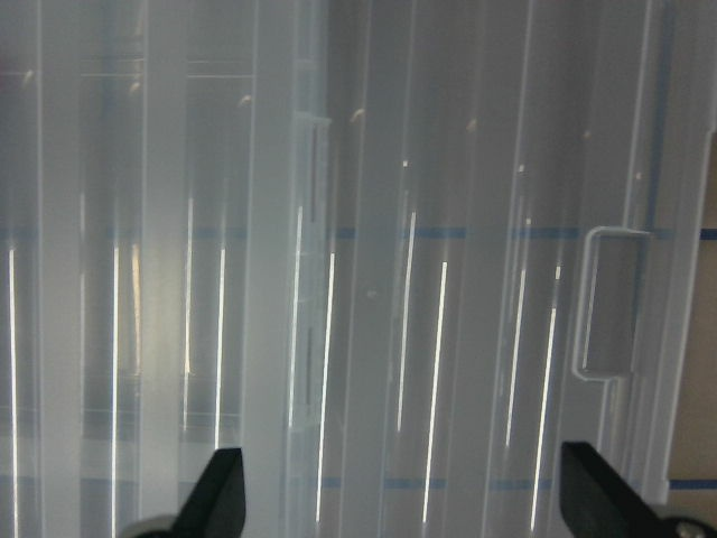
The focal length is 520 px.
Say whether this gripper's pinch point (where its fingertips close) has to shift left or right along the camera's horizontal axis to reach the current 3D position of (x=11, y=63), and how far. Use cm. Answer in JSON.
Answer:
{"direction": "left", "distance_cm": 30.9}

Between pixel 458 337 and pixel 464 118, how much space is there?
0.200m

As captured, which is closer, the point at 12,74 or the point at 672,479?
the point at 12,74

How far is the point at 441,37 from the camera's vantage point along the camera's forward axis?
45.4cm

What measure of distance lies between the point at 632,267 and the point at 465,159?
0.597ft

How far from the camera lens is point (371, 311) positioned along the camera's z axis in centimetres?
47.9

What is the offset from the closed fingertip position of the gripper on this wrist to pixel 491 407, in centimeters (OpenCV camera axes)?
(10.8, 7.4, 32.9)

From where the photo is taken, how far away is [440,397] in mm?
488

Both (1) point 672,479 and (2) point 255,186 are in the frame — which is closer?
(2) point 255,186

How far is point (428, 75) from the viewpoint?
457mm

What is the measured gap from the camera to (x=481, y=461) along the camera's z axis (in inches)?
19.47

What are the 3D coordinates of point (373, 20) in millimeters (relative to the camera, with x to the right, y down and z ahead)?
(7, -213, 450)

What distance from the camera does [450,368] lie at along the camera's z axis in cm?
48.5

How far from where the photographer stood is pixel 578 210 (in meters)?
0.468

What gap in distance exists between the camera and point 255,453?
0.427m

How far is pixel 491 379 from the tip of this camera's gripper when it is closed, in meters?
0.346

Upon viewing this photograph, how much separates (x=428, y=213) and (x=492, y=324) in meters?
0.119

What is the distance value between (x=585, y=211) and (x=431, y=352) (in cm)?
18.9

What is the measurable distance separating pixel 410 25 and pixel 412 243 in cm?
19.2

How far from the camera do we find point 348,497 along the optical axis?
49.8cm

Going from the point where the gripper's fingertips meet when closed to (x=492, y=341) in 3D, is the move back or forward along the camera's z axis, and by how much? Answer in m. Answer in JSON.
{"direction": "forward", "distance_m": 0.322}

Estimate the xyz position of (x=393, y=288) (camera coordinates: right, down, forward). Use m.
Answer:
(0.026, 0.021, 0.477)

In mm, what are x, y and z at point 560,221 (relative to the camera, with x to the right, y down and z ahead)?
(177, -40, 469)

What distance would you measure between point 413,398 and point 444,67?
0.302m
